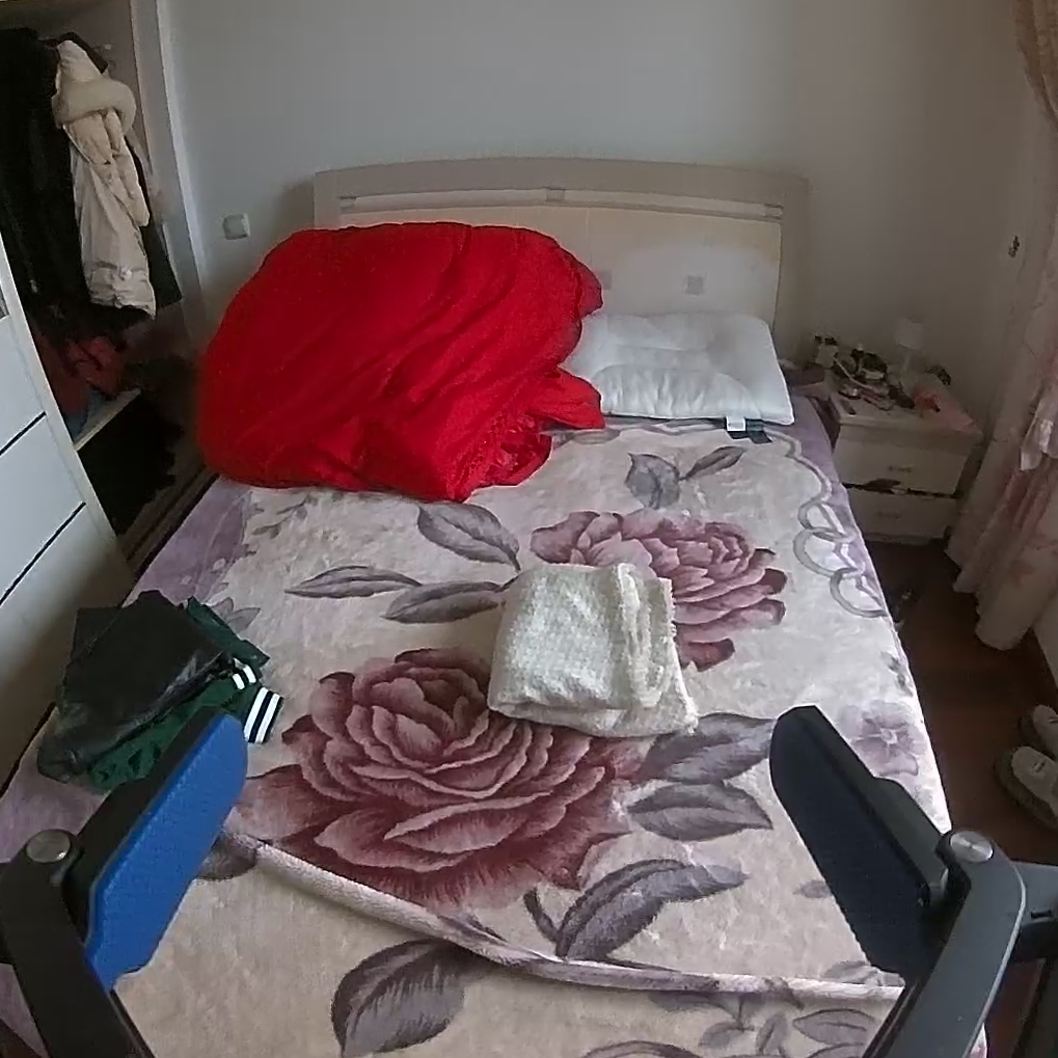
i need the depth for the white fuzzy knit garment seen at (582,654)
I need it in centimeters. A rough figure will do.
81 centimeters

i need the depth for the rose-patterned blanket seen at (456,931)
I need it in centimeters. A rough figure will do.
57 centimeters

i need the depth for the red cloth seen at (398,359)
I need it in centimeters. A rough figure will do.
122 centimeters

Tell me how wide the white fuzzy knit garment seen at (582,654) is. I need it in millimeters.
237 millimeters

